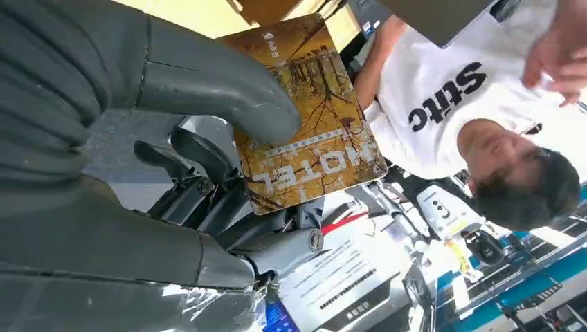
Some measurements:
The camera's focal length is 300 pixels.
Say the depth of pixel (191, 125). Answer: The camera is 184 centimeters from pixel (191, 125).
